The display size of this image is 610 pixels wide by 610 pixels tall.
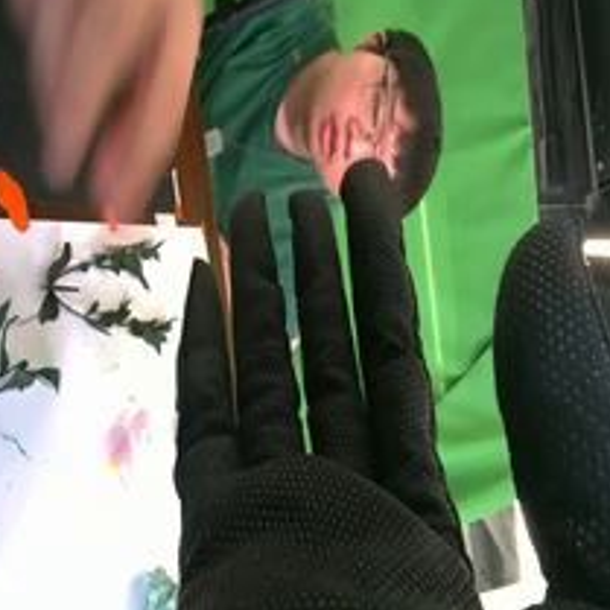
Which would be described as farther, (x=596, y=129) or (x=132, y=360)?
(x=596, y=129)

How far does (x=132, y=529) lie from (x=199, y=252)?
0.780ft

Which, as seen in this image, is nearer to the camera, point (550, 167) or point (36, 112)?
point (36, 112)

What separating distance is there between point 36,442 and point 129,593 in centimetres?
9.7

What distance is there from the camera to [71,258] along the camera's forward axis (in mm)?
231

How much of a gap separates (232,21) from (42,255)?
0.404 m

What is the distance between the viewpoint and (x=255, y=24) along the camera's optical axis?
55.6 cm

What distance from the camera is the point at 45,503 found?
0.190 m

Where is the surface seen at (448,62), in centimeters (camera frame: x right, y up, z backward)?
(59.0, 56.3, -134.9)

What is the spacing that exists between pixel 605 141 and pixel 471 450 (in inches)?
70.60

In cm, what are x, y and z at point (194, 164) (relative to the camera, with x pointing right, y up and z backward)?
(-15.5, 11.0, -46.3)

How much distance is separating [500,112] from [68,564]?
5.186ft

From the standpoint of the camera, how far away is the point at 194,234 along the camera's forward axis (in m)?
0.437

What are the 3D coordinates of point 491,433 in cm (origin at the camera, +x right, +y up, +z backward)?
(73.5, -28.4, -127.8)

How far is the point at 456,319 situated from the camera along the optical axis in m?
1.365

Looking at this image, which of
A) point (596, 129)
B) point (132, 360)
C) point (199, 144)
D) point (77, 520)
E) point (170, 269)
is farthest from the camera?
point (596, 129)

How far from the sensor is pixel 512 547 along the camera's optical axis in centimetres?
369.4

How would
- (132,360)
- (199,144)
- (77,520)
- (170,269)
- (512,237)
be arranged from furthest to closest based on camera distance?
(512,237), (199,144), (170,269), (132,360), (77,520)

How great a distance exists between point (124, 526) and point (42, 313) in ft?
0.341

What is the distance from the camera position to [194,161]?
46.4 cm

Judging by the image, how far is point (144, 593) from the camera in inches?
10.16

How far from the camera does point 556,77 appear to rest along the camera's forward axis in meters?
2.387
